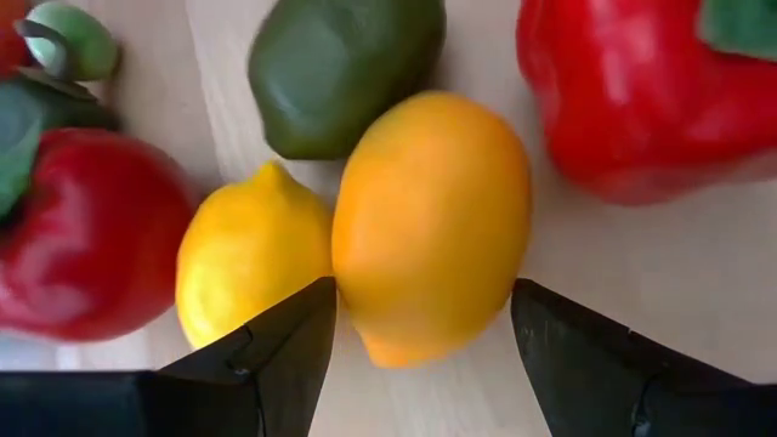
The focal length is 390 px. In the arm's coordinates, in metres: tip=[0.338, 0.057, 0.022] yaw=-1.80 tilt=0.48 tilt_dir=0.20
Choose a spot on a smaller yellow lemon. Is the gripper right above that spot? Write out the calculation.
Smaller yellow lemon: pixel (253, 267)
Going straight down, the gripper lands at: (428, 291)
Offset right in the picture ≈ -0.046 m
Offset up in the picture ≈ 0.007 m
Picture right, in the arm's axes = (cos(yaw), sin(yaw)) = (cos(-1.80), sin(-1.80)) = (-0.227, -0.974)
Picture up, in the arm's axes = (-sin(yaw), cos(yaw)) = (0.974, -0.227)
Move = offset right × picture right + offset up × picture up = -0.046 × (-0.227, -0.974) + 0.007 × (0.974, -0.227) = (0.017, 0.043) m
Goal = tip + move = (0.338, 0.057) + (0.017, 0.043) = (0.355, 0.100) m
Distance to move = √(0.017² + 0.043²) = 0.046 m
Lined up (within 0.02 m)? 0.046 ≥ 0.02, so no
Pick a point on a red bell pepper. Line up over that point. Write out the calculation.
Red bell pepper: pixel (651, 90)
Going straight down, the gripper lands at: (428, 291)
Offset right in the picture ≈ 0.048 m
Offset up in the picture ≈ 0.042 m
Picture right, in the arm's axes = (cos(yaw), sin(yaw)) = (cos(-1.80), sin(-1.80)) = (-0.227, -0.974)
Picture up, in the arm's axes = (-sin(yaw), cos(yaw)) = (0.974, -0.227)
Move = offset right × picture right + offset up × picture up = 0.048 × (-0.227, -0.974) + 0.042 × (0.974, -0.227) = (0.030, -0.056) m
Goal = tip + move = (0.338, 0.057) + (0.030, -0.056) = (0.368, 0.001) m
Distance to move = √(0.030² + (-0.056)²) = 0.064 m
Already lined up (within 0.02 m)? 0.064 ≥ 0.02, so no
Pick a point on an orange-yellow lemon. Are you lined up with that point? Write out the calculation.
Orange-yellow lemon: pixel (432, 225)
Going straight down, the gripper lands at: (428, 291)
Offset right in the picture ≈ 0.004 m
Offset up in the picture ≈ 0.017 m
Picture right, in the arm's axes = (cos(yaw), sin(yaw)) = (cos(-1.80), sin(-1.80)) = (-0.227, -0.974)
Picture up, in the arm's axes = (-sin(yaw), cos(yaw)) = (0.974, -0.227)
Move = offset right × picture right + offset up × picture up = 0.004 × (-0.227, -0.974) + 0.017 × (0.974, -0.227) = (0.016, -0.008) m
Goal = tip + move = (0.338, 0.057) + (0.016, -0.008) = (0.354, 0.049) m
Distance to move = √(0.016² + (-0.008)²) = 0.018 m
Lined up (within 0.02 m)? 0.018 < 0.02, so yes
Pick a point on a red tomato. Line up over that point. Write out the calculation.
Red tomato: pixel (89, 248)
Going straight down, the gripper lands at: (428, 291)
Offset right in the picture ≈ -0.091 m
Offset up in the picture ≈ 0.013 m
Picture right, in the arm's axes = (cos(yaw), sin(yaw)) = (cos(-1.80), sin(-1.80)) = (-0.227, -0.974)
Picture up, in the arm's axes = (-sin(yaw), cos(yaw)) = (0.974, -0.227)
Move = offset right × picture right + offset up × picture up = -0.091 × (-0.227, -0.974) + 0.013 × (0.974, -0.227) = (0.033, 0.086) m
Goal = tip + move = (0.338, 0.057) + (0.033, 0.086) = (0.371, 0.143) m
Distance to move = √(0.033² + 0.086²) = 0.092 m
Already lined up (within 0.02 m)? 0.092 ≥ 0.02, so no
